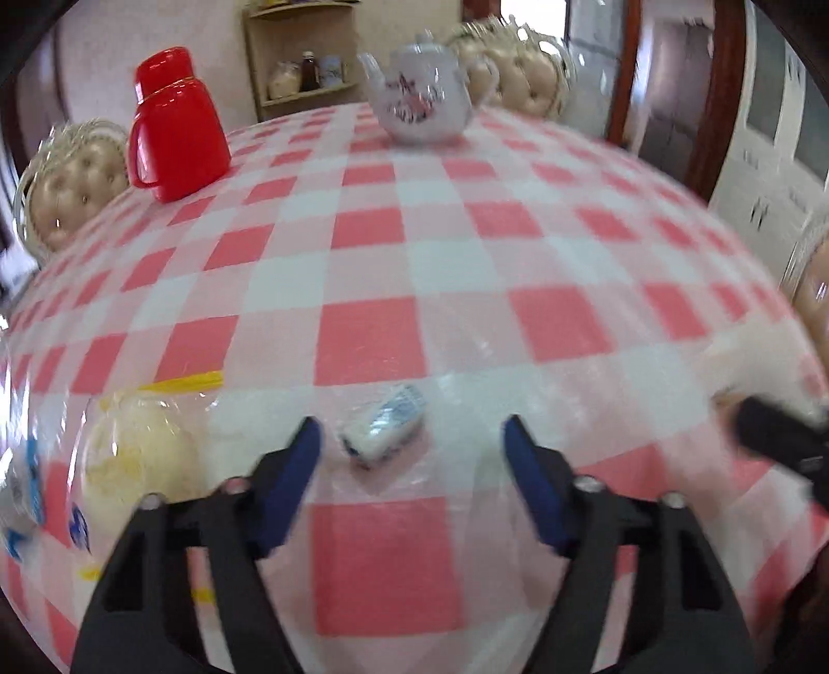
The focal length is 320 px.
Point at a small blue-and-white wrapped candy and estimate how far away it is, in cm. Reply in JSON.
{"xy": [384, 428], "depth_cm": 11.3}
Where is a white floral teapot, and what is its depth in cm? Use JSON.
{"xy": [420, 101], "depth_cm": 30.6}
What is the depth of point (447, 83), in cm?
29.7
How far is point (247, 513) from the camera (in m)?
0.06
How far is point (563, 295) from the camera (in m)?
0.19
